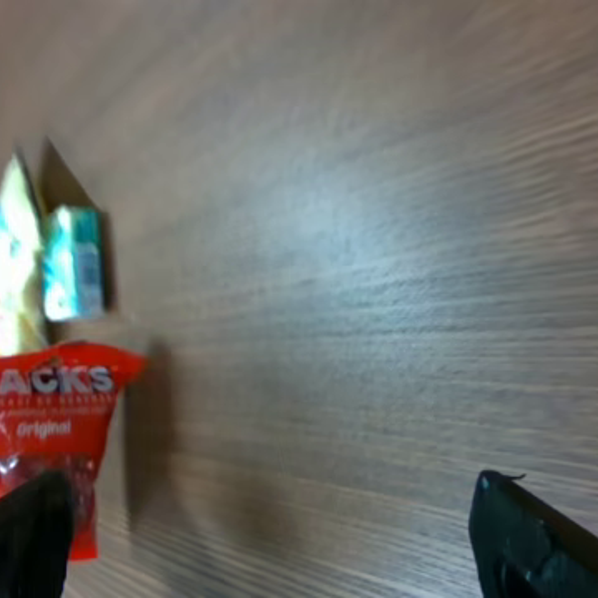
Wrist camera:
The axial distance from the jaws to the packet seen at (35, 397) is 151 mm.
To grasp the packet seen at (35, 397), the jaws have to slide left.
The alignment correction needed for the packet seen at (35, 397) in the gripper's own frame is 119 mm to the left and 86 mm down.
